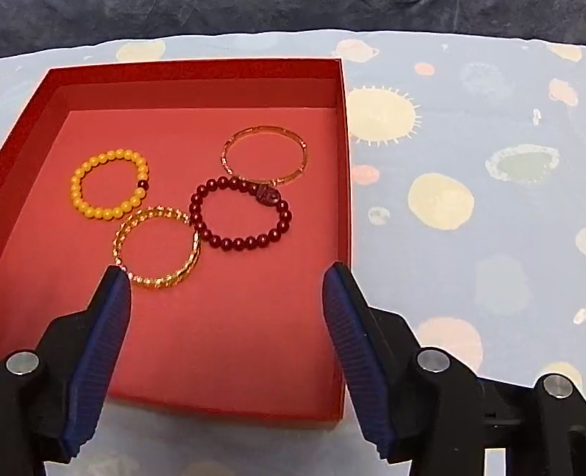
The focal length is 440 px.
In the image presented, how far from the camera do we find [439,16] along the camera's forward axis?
761 millimetres

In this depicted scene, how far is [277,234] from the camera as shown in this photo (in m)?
0.276

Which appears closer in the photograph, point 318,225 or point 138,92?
point 318,225

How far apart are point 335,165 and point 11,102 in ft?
1.063

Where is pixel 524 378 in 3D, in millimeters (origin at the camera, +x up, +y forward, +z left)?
(-85, 226, -136)

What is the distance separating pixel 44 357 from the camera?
80mm

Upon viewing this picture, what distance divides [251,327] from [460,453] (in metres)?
0.194

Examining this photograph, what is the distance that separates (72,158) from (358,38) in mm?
283

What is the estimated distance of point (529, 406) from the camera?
0.076 m

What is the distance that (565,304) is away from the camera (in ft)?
0.812

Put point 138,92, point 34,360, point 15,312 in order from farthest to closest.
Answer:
point 138,92 > point 15,312 > point 34,360

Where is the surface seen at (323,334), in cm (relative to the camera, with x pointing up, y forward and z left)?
(-5.4, 24.7, -1.8)

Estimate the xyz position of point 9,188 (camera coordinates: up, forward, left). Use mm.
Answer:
(31, 276, 205)

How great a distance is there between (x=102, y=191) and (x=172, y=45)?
186 mm

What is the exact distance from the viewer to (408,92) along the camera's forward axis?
0.351 metres

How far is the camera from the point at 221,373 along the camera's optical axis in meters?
0.236

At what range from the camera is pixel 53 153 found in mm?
322

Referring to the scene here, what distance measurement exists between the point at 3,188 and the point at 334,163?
0.240 metres

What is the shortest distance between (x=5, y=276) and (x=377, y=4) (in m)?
0.770

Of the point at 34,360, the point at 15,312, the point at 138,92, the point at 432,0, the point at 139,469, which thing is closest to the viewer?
the point at 34,360

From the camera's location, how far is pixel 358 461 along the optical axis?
0.690ft

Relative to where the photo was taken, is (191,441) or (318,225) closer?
(191,441)

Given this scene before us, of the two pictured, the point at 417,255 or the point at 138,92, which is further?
the point at 138,92
